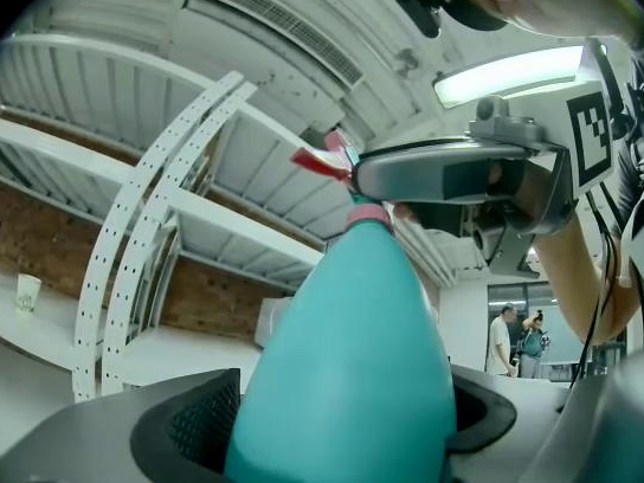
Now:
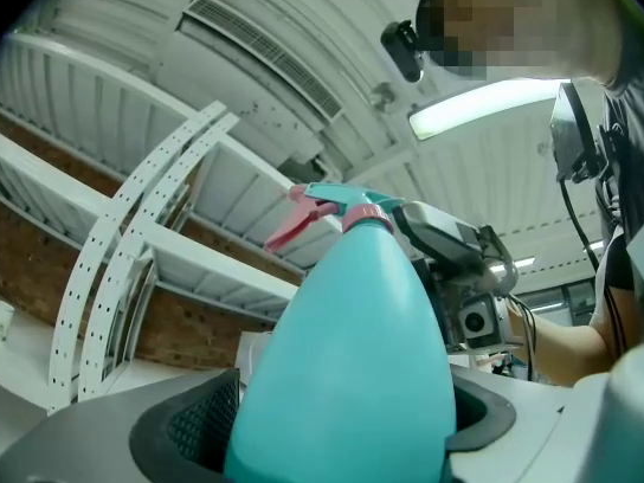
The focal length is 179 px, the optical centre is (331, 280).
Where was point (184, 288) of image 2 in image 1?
[207, 256]
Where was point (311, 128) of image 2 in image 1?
[332, 96]
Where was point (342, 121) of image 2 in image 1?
[364, 88]
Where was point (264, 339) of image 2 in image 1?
[285, 304]
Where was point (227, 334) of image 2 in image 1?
[250, 302]
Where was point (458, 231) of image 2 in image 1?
moved
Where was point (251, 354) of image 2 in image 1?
[272, 320]
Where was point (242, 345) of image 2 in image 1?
[263, 311]
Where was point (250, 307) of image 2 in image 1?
[272, 275]
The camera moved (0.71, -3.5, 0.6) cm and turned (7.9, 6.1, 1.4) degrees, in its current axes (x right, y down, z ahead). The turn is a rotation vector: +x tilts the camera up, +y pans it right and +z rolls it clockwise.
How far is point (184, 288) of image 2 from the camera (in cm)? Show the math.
Same point in image 1: (207, 256)
Lens distortion: too large to triangulate
Depth by eye ~ 78.2 cm
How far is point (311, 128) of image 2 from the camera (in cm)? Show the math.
Same point in image 1: (332, 96)
Lens distortion: too large to triangulate
Depth by eye ~ 107.3 cm
